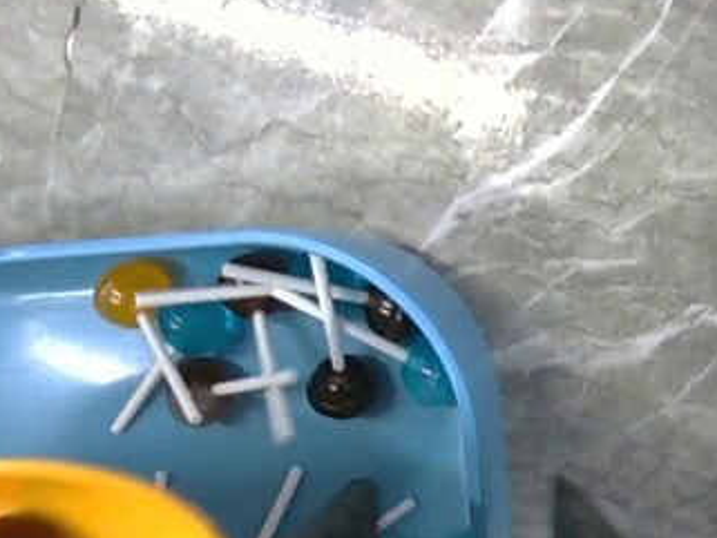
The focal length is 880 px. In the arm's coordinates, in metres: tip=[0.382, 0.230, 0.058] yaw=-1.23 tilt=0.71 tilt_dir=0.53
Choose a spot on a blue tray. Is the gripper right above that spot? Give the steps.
Blue tray: pixel (30, 344)
Where the gripper would land: (473, 485)
Gap right in the picture ≈ -0.107 m
Gap up in the picture ≈ 0.021 m
Picture right, in the arm's axes = (cos(yaw), sin(yaw)) = (cos(-1.23), sin(-1.23)) = (0.334, -0.942)
Picture up, in the arm's axes = (-sin(yaw), cos(yaw)) = (0.942, 0.334)
Move = gap right × picture right + gap up × picture up = -0.107 × (0.334, -0.942) + 0.021 × (0.942, 0.334) = (-0.016, 0.108) m
New position = tip + move = (0.382, 0.230) + (-0.016, 0.108) = (0.366, 0.338) m
Length of the move = √((-0.016)² + 0.108²) = 0.109 m
Lined up (within 0.02 m)? 0.109 ≥ 0.02, so no
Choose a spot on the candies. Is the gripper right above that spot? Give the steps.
Candies: pixel (340, 387)
Where the gripper would land: (473, 485)
Gap right in the picture ≈ -0.030 m
Gap up in the picture ≈ 0.014 m
Picture right, in the arm's axes = (cos(yaw), sin(yaw)) = (cos(-1.23), sin(-1.23)) = (0.334, -0.942)
Picture up, in the arm's axes = (-sin(yaw), cos(yaw)) = (0.942, 0.334)
Move = gap right × picture right + gap up × picture up = -0.030 × (0.334, -0.942) + 0.014 × (0.942, 0.334) = (0.003, 0.033) m
New position = tip + move = (0.382, 0.230) + (0.003, 0.033) = (0.385, 0.263) m
Length of the move = √(0.003² + 0.033²) = 0.033 m
Lined up (within 0.02 m)? 0.033 ≥ 0.02, so no
